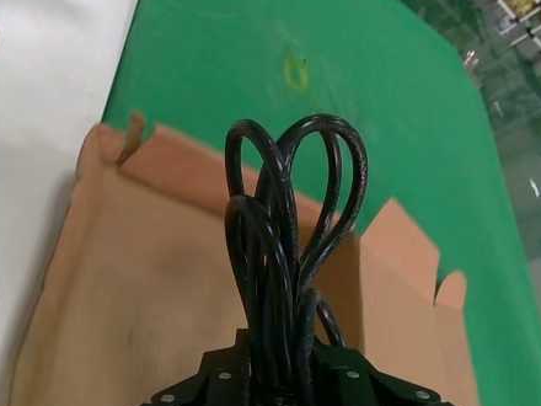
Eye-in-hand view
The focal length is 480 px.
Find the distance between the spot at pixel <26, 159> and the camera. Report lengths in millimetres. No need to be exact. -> 281
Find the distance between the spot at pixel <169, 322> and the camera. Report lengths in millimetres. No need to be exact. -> 299
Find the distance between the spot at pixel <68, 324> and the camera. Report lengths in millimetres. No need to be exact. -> 256
